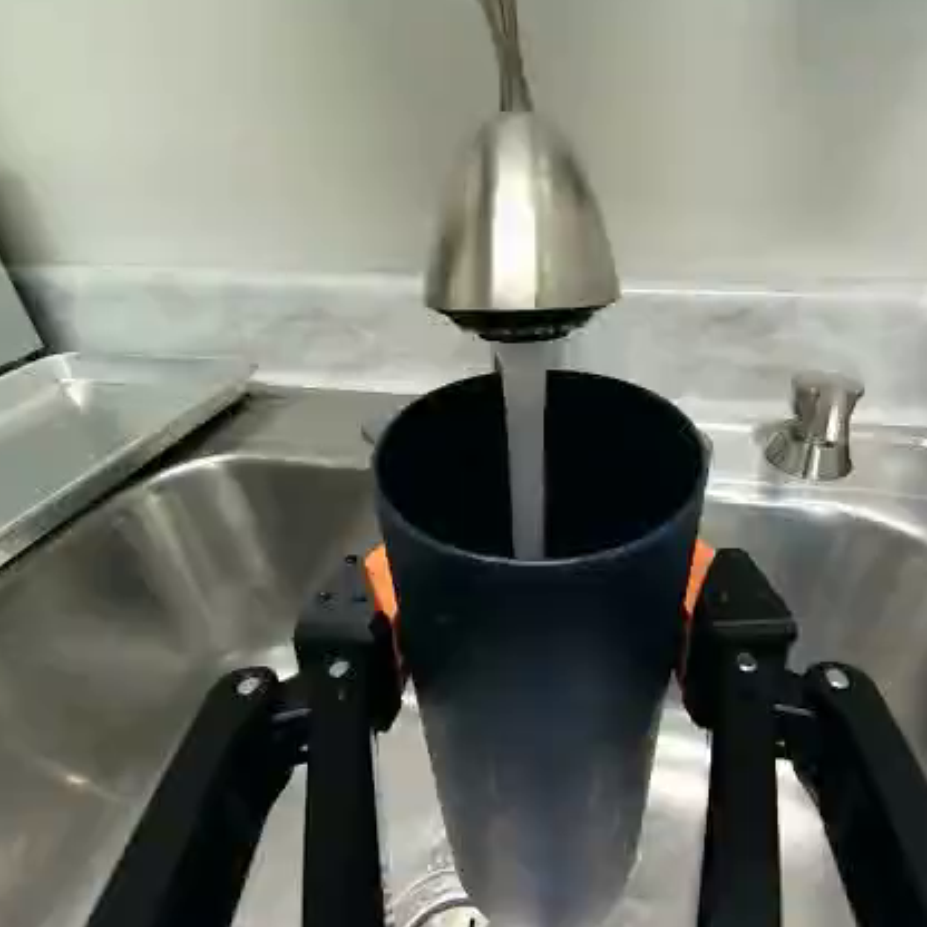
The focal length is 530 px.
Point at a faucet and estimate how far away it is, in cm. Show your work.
Position in the image: (807, 446)
Edges: (806, 477), (821, 374)
Span in pixels = sqrt((821 - 806)^2 + (477 - 374)^2) = 104 px
True span: about 6.6 cm
Distance = focal length * true span / span in pixels = 530 * 6.6 / 104 = 33.6 cm
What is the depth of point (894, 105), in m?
0.34
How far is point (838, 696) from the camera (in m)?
0.11
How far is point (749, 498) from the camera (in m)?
0.33
